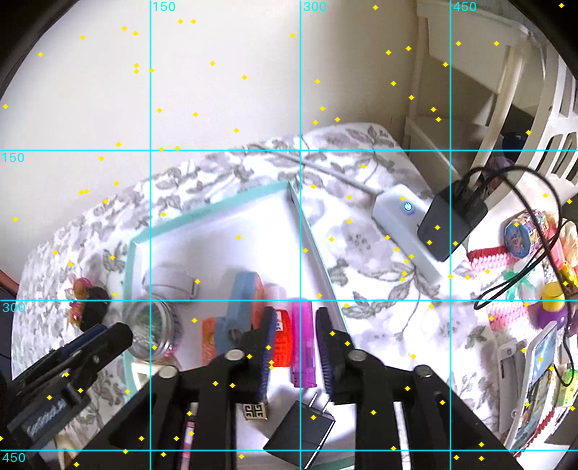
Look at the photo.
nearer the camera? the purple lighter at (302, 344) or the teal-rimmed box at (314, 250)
The purple lighter is closer to the camera.
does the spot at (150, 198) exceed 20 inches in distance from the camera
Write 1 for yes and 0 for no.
0
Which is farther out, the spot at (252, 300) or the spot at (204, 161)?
It would be the spot at (204, 161).
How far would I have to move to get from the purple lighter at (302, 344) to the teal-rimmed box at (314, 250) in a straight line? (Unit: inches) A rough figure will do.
I'd say 4 inches.
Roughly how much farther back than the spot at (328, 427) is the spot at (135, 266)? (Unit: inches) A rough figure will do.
4 inches.
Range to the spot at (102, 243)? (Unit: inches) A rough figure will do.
I'd say 12 inches.
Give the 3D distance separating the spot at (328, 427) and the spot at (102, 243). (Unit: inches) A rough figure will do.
roughly 17 inches
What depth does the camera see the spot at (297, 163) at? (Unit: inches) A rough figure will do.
About 12 inches from the camera.
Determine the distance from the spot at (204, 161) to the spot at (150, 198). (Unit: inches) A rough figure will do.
I get 5 inches.
